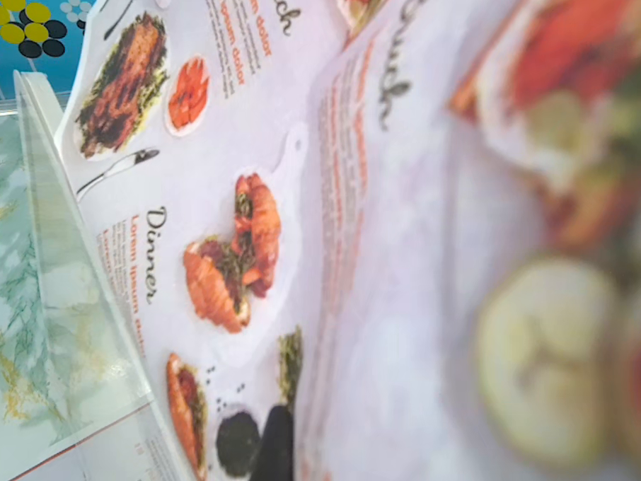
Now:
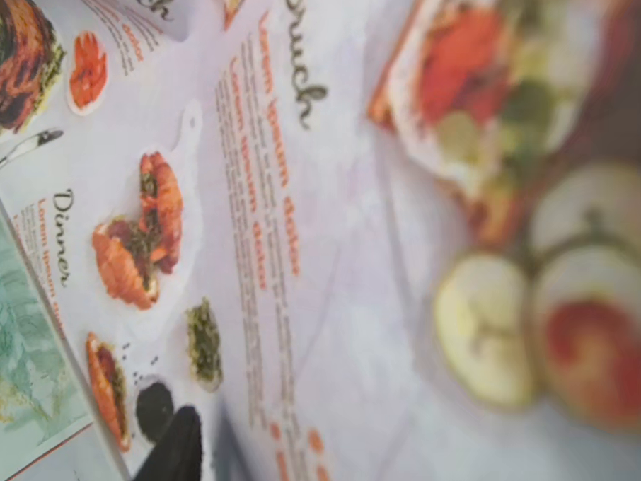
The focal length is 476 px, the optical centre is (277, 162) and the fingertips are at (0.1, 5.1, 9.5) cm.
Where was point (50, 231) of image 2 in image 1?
[141, 247]
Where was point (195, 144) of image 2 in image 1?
[299, 167]
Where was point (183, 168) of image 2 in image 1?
[284, 191]
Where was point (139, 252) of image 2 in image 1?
[230, 273]
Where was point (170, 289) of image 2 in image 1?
[262, 314]
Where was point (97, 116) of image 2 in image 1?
[195, 137]
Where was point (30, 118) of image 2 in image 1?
[130, 138]
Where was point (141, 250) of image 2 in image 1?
[233, 271]
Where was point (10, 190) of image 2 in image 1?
[103, 205]
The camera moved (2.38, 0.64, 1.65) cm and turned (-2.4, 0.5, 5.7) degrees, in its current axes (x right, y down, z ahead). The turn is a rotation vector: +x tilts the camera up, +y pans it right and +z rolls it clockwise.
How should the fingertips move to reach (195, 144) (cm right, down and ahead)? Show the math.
Match in image 1: (299, 167)
Lens distortion: small
Without the rotation = (299, 167) rotated by (2.4, -0.5, -5.7) degrees = (294, 145)
Shift in x = 294 - 195 = 99 px
Pixels from centre = 294 - 277 = 17 px
Depth = (focal length * move right - pixels from centre * move ahead) / shift = (476 * 2.38 - 17 * 1.65) / 99 = (1132.88 - 28.05) / 99 = 1104.83 / 99 = 11.2 cm
Right of the camera = (x - centre x) * depth / focal length = (195 - 277) * 11.2 / 476 = -1.9 cm
Down from the camera = (y - centre y) * depth / focal length = (144 - 162) * 11.2 / 476 = -0.4 cm
Offset = (right, down, depth) - fingertips = (-1.9, -0.4, 11.2) - (0.1, 5.1, 9.5) = (-2.0, -5.5, 1.7) cm
Between the fingers? no
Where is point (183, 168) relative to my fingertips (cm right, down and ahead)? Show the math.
Match in image 1: (284, 191)
Lens distortion: small
Without the rotation = (284, 191) rotated by (2.4, -0.5, -5.7) degrees = (282, 170)
Shift in x = 282 - 183 = 99 px
Pixels from centre = 282 - 277 = 5 px
Depth = (focal length * move right - pixels from centre * move ahead) / shift = (476 * 2.38 - 5 * 1.65) / 99 = (1132.88 - 8.25) / 99 = 1124.63 / 99 = 11.4 cm
Right of the camera = (x - centre x) * depth / focal length = (183 - 277) * 11.4 / 476 = -2.3 cm
Down from the camera = (y - centre y) * depth / focal length = (168 - 162) * 11.4 / 476 = 0.1 cm
Offset = (right, down, depth) - fingertips = (-2.3, 0.1, 11.4) - (0.1, 5.1, 9.5) = (-2.4, -5.0, 1.9) cm
Between the fingers? no
